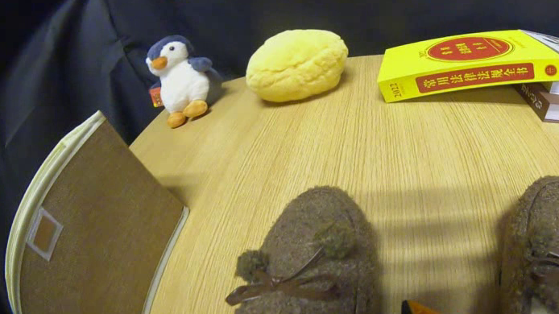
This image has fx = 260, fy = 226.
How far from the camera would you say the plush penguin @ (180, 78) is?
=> ~511 mm
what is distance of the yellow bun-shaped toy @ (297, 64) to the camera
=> ~373 mm
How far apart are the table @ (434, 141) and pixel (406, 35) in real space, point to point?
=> ~399 mm
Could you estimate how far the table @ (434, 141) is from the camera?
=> ~261 mm
